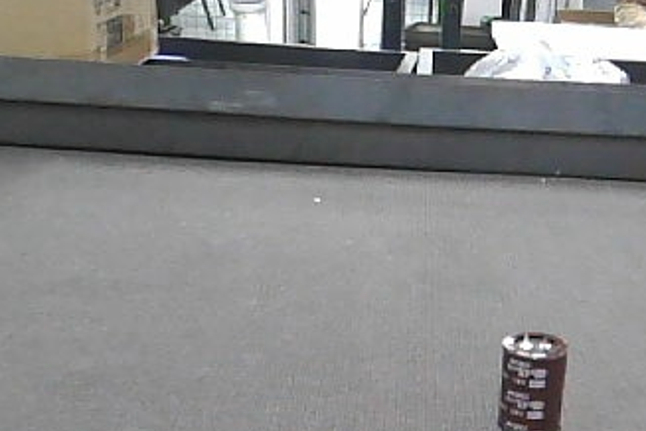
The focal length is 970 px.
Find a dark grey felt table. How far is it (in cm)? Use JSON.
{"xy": [89, 356], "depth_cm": 50.4}
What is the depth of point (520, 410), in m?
0.45
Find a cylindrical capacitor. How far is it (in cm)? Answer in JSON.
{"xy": [530, 384], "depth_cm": 44.4}
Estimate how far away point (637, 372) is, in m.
0.52
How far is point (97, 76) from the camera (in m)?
0.83
